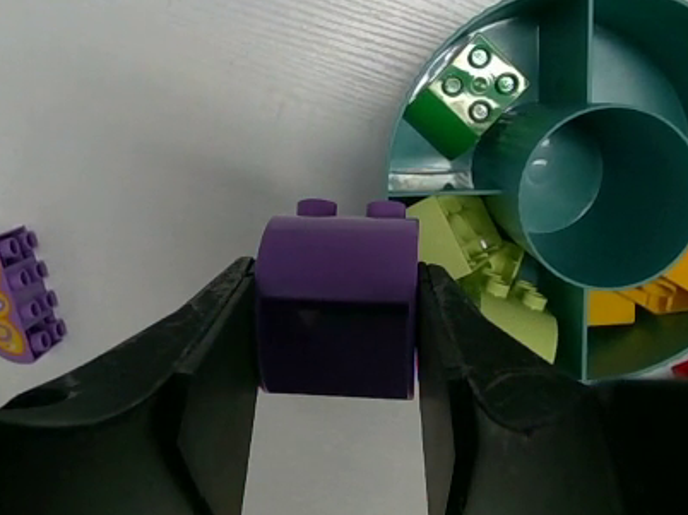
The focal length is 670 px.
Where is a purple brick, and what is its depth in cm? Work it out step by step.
Pixel: (334, 276)
Opposite edges: (332, 394), (338, 218)
Size in the image = sqrt((338 - 332)^2 + (394 - 218)^2) = 176 px
Actual size ≈ 3.7 cm
Distance from the camera = focal length * actual size / size in the image = 670 * 3.7 / 176 = 14.1 cm
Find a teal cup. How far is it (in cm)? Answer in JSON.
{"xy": [601, 182], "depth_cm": 30.9}
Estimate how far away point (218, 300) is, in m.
0.116
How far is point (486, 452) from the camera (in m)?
0.060
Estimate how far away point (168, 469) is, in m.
0.076
